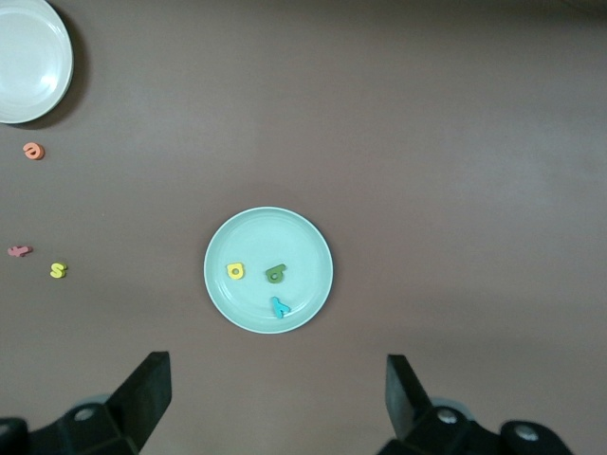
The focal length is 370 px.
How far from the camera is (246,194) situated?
57.8 centimetres

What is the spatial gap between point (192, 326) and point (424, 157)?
0.460 m

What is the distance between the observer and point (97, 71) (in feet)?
1.859

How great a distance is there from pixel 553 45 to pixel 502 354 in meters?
0.482

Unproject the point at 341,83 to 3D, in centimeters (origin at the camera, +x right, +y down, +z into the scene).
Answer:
(5.5, -22.1, 55.6)

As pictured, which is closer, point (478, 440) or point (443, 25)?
point (478, 440)

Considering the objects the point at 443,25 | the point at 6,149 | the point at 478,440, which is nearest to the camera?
the point at 478,440

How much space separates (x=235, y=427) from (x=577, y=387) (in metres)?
0.566

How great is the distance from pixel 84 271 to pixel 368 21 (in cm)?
59.8

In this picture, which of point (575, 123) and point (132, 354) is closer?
point (575, 123)

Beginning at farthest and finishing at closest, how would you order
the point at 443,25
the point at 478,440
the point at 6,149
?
the point at 6,149, the point at 443,25, the point at 478,440

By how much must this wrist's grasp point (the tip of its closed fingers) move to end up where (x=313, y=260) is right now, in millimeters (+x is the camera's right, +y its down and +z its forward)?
(23, -11, 414)

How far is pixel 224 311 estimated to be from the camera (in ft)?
1.882

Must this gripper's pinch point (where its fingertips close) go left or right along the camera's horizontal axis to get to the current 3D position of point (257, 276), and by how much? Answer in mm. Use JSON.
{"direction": "left", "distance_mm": 66}

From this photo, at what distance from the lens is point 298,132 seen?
1.854 ft

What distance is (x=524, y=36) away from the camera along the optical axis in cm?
54.1

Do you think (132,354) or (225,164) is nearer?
(225,164)

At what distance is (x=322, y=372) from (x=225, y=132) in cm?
41.7

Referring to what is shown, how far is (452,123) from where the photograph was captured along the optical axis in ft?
1.824

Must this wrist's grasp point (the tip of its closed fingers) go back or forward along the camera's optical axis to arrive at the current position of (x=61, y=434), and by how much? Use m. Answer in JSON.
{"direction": "back", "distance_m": 0.065}

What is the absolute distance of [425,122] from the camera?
0.557 meters

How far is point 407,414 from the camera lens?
0.385ft

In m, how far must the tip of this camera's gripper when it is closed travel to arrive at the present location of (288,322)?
0.425

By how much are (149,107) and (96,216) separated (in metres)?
0.195

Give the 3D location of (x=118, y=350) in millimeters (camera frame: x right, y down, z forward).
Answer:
(-316, 204, 612)

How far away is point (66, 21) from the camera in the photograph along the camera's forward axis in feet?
1.841

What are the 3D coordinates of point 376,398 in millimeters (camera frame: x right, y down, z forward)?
(116, 281, 604)
